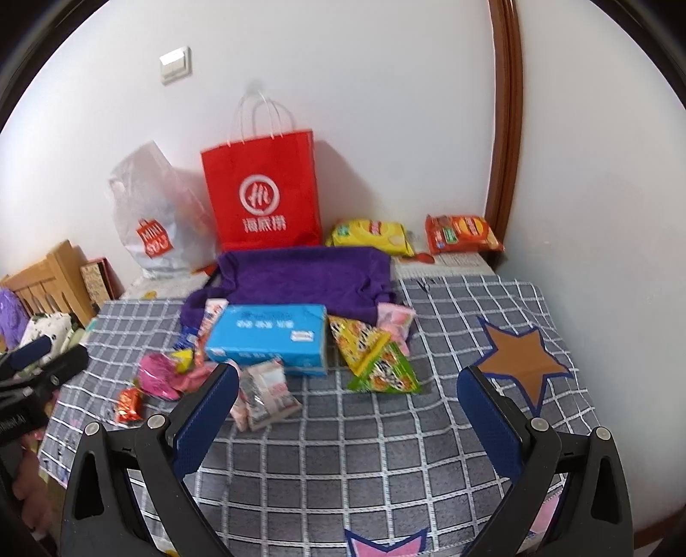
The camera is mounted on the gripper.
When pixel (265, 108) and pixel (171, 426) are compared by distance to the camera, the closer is pixel (171, 426).
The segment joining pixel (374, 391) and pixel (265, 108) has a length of 0.596 metres.
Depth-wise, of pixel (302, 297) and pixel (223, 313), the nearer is pixel (223, 313).
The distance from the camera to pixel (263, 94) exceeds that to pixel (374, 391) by 0.133 metres.
